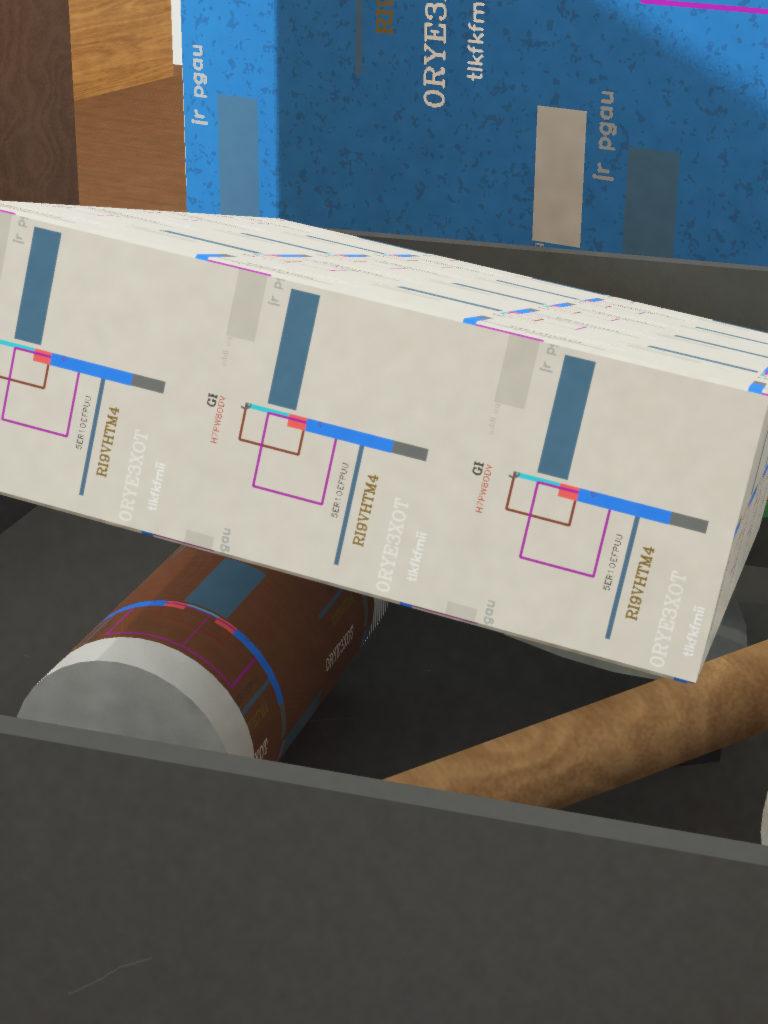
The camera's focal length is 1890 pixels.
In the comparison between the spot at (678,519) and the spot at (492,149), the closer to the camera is the spot at (678,519).
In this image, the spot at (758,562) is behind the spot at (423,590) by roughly 14.3 inches.
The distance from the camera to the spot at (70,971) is 15.1 inches.
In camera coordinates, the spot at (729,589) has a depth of 16.3 inches.
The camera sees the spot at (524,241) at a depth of 39.9 inches.
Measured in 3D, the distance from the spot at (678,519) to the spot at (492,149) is 26.8 inches.
